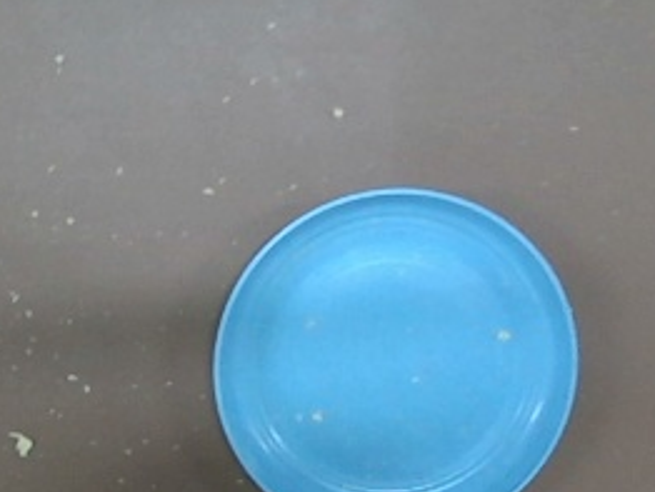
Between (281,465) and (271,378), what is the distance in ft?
0.17

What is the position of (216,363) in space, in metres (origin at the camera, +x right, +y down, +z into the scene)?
(-0.060, 0.064, 0.517)

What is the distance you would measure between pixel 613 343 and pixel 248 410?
8.41 inches

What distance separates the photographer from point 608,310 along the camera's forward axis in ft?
1.83

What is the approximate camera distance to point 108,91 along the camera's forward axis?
52.1cm

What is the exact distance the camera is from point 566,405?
0.53 m

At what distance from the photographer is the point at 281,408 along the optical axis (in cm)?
53.8

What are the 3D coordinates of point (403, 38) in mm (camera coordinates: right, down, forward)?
(40, -109, 532)

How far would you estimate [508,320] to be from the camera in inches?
21.32

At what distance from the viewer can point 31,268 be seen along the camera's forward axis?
1.728 feet

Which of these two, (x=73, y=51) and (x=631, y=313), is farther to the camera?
(x=631, y=313)

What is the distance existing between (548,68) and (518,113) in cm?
2.9

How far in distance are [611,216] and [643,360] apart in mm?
87

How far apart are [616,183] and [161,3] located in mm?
266

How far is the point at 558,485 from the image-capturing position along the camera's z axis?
0.56 meters

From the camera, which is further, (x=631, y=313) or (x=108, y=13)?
(x=631, y=313)

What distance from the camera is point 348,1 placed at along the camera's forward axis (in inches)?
20.77

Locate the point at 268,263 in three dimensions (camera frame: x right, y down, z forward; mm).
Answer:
(-32, 10, 520)

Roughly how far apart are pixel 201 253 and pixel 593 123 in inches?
8.94

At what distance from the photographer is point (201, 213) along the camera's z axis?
0.53 metres
